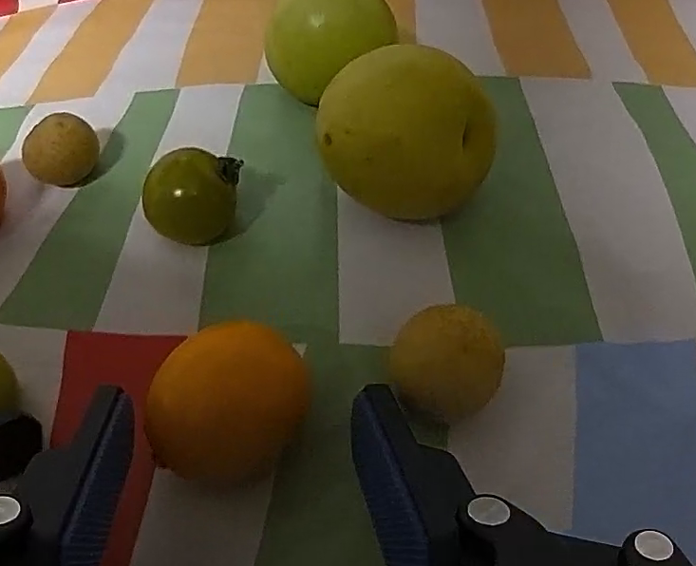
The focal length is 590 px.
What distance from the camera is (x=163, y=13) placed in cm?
26.7

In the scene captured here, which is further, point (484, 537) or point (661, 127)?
point (661, 127)

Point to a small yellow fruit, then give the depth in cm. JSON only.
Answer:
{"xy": [447, 359], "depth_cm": 12.3}

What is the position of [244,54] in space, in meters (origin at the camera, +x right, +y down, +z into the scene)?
(-0.042, -0.097, 0.234)

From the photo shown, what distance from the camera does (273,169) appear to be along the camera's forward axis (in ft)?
0.621

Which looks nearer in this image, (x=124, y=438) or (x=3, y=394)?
(x=124, y=438)

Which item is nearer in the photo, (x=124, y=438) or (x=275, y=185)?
(x=124, y=438)

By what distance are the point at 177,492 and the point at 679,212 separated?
0.554ft

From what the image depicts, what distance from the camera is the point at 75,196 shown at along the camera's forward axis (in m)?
0.188

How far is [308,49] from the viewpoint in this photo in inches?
7.35

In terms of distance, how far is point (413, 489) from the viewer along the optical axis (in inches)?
3.43

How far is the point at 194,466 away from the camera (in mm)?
114

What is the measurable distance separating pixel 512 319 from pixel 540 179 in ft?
0.178

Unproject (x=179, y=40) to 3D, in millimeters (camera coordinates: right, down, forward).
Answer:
(-76, -113, 247)

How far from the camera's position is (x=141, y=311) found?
0.158 metres

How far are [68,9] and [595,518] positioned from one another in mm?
347

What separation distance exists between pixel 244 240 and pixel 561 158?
0.355ft

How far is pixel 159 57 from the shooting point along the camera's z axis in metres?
0.239
